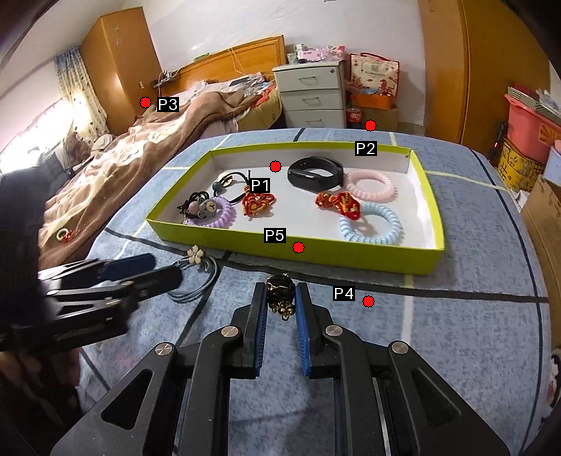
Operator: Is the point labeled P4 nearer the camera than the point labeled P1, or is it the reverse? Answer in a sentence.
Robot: In the comparison between the point labeled P4 and the point labeled P1, the closer to the camera is the point labeled P4.
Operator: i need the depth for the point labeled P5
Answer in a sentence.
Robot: Looking through the camera, the point labeled P5 is about 15.4 cm away.
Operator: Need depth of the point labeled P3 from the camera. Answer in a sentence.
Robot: From the look of it, the point labeled P3 is 160.5 cm from the camera.
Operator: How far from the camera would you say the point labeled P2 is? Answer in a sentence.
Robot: The point labeled P2 appears at a camera distance of 128.3 cm.
